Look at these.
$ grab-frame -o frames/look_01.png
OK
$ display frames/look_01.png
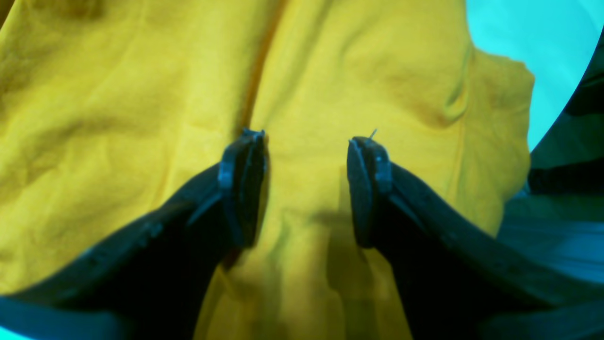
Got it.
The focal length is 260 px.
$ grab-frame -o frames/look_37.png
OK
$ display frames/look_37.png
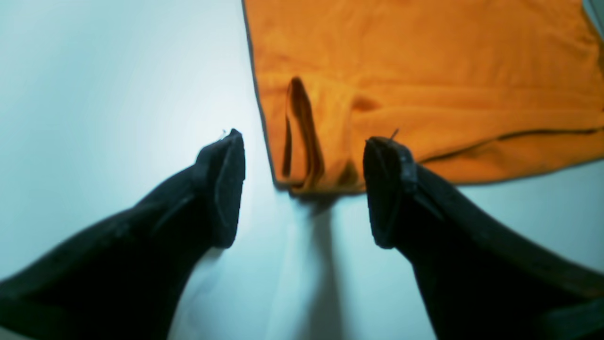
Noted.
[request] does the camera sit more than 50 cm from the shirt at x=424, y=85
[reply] no
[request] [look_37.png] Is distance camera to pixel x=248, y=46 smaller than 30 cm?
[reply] yes
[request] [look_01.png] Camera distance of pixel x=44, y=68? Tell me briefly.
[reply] Roughly 11.2 cm from the viewpoint.
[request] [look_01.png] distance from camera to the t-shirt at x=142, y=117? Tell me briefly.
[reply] I'd estimate 11.7 cm.
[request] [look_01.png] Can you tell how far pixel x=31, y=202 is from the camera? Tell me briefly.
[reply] 10.4 cm.
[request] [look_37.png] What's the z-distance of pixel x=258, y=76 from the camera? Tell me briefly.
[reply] 15.9 cm or so.
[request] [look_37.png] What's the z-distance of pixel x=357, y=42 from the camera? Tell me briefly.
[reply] I'd say 19.7 cm.
